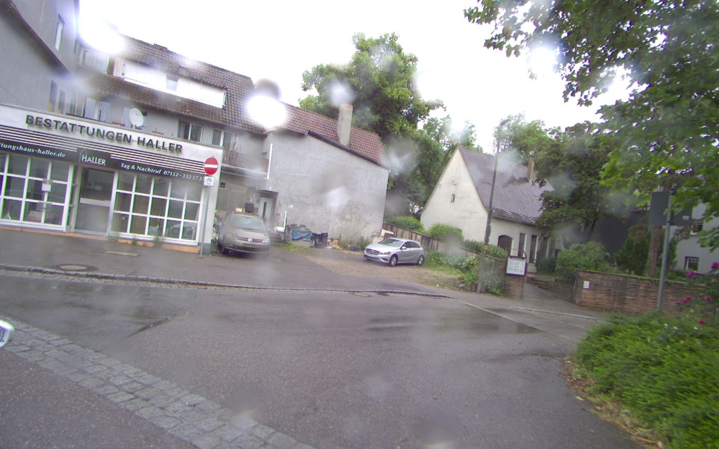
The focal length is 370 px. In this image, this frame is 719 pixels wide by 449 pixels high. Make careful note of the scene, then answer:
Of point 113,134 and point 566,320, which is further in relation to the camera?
point 566,320

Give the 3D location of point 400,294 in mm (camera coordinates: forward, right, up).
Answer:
(12893, 1386, -2007)

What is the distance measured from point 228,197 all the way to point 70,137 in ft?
39.4

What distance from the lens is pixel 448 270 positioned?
20.3 m

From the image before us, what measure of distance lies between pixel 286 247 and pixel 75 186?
11.4 metres

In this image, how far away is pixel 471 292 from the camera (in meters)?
17.4

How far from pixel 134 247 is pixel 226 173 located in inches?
496

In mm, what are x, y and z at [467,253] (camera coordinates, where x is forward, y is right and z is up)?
(21165, 6090, -1069)

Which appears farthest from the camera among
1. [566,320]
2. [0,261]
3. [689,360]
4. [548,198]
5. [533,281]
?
[548,198]

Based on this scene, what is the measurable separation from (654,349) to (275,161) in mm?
22647

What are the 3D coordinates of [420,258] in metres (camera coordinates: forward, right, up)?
(21.52, 3.47, -1.32)

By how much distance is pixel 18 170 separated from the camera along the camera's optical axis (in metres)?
11.8

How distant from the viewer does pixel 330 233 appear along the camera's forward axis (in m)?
26.4

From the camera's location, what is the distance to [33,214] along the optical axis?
38.8 ft

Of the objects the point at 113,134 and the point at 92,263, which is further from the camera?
the point at 113,134

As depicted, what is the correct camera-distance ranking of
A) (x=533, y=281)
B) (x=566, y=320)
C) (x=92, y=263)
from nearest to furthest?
(x=92, y=263), (x=566, y=320), (x=533, y=281)

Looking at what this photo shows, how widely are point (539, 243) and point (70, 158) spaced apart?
32.3 metres

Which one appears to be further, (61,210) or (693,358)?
(61,210)

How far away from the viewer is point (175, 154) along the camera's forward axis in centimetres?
1307

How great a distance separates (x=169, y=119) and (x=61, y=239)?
12828 millimetres

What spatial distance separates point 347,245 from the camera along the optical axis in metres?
26.2

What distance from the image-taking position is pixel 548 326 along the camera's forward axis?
35.1 feet

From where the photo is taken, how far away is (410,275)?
58.3 ft
